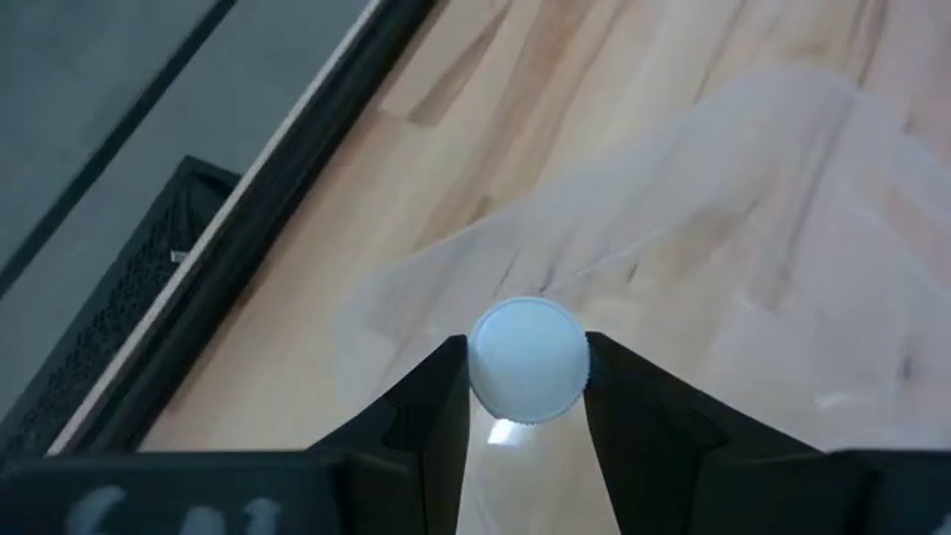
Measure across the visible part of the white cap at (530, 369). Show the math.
Real span ~ 2.6 cm
Endpoints: (508, 299), (547, 420)
Span in pixels = sqrt((547 - 508)**2 + (420 - 299)**2) = 127 px
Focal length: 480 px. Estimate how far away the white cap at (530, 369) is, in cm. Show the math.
Depth = focal length * real span / span in pixels = 480 * 2.6 / 127 = 9.8 cm
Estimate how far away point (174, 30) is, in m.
1.61
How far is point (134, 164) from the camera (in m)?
1.44
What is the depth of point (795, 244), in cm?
22.5
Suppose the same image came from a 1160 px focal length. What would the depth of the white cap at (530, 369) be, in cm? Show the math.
Depth = focal length * real span / span in pixels = 1160 * 2.6 / 127 = 23.7 cm
